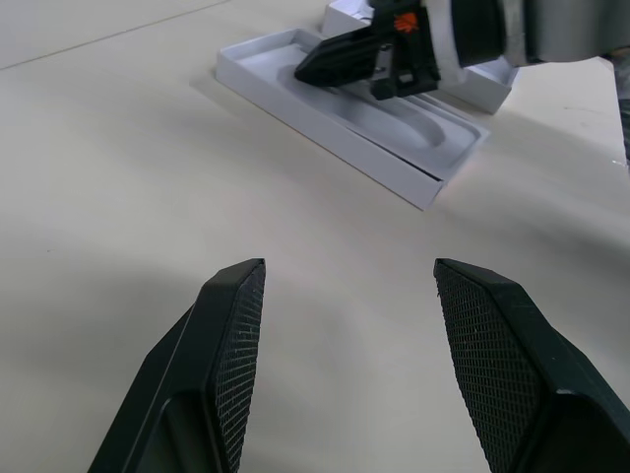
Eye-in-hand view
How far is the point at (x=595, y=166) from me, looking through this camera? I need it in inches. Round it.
12 inches
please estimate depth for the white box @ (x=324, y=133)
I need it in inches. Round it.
9 inches
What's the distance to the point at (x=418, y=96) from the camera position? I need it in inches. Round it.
12 inches
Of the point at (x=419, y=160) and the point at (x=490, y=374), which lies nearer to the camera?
The point at (x=490, y=374)
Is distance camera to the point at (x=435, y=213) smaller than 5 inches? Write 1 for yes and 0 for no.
0
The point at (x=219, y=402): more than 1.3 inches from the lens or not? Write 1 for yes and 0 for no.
1
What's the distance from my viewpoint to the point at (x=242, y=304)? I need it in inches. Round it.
3 inches
